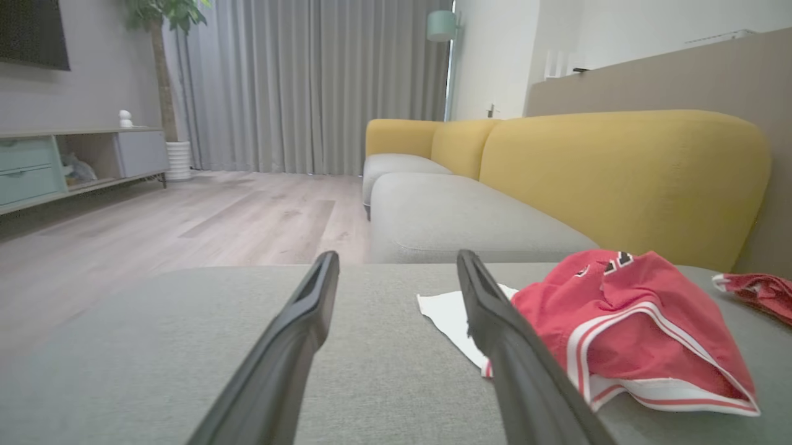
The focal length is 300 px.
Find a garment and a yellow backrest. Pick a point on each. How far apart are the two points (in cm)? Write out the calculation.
Garment: pixel (628, 323), depth ≈ 23.5 cm
Yellow backrest: pixel (647, 177), depth ≈ 69.2 cm
Offset across the image ≈ 45.8 cm
Depth offset = 69.2 − 23.5 = 45.7 cm
Distance = √(offset across the image² + depth offset²) = √(45.8² + 45.7²) = 64.7 cm
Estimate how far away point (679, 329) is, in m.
0.24
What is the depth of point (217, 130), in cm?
335.2
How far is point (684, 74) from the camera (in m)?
0.90
